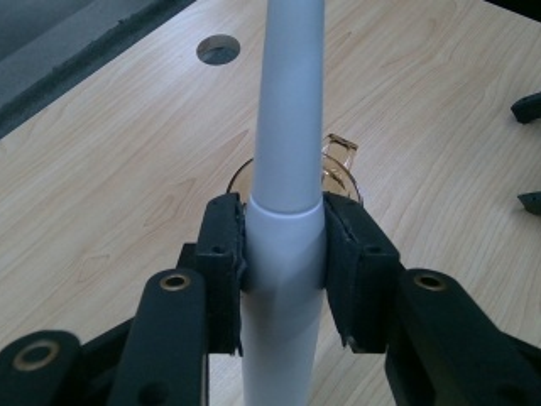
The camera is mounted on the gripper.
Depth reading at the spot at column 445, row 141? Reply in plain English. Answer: About 345 millimetres from the camera.
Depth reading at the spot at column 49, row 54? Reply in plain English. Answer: About 1235 millimetres from the camera.
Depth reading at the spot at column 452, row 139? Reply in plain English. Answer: About 346 millimetres from the camera.
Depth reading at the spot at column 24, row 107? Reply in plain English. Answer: About 1134 millimetres from the camera.
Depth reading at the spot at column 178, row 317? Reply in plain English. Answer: About 62 millimetres from the camera.
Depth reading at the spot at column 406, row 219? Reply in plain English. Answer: About 309 millimetres from the camera.
